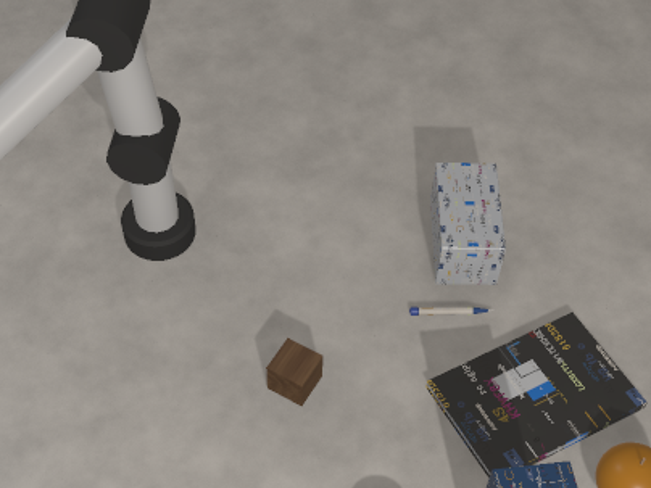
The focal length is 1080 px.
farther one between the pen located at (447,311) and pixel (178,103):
pixel (178,103)
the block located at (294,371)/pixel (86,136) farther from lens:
pixel (86,136)
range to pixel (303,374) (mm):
1097
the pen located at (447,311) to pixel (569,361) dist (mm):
139
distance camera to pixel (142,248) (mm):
1214
